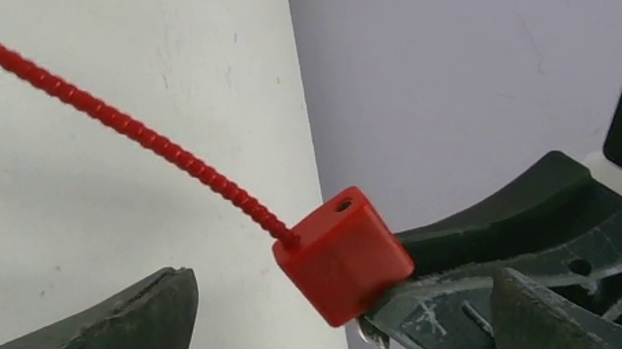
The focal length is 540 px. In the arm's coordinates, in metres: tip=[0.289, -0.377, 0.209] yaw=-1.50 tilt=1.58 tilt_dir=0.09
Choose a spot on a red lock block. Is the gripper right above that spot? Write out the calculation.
Red lock block: pixel (347, 259)
Where the gripper would land: left of the image
Gap right in the image ≈ 0.005 m
Gap up in the image ≈ 0.011 m
Image right, in the arm's axes = (cos(yaw), sin(yaw)) = (cos(-1.50), sin(-1.50)) = (0.071, -0.997)
Image up, in the arm's axes = (-sin(yaw), cos(yaw)) = (0.997, 0.071)
Move = gap right · image right + gap up · image up = 0.005 · (0.071, -0.997) + 0.011 · (0.997, 0.071) = (0.011, -0.004) m
New position = tip + move = (0.289, -0.377) + (0.011, -0.004) = (0.300, -0.381) m
Distance to move = √(0.011² + (-0.004)²) = 0.012 m
Lined up (within 0.02 m)? 0.012 < 0.02, so yes
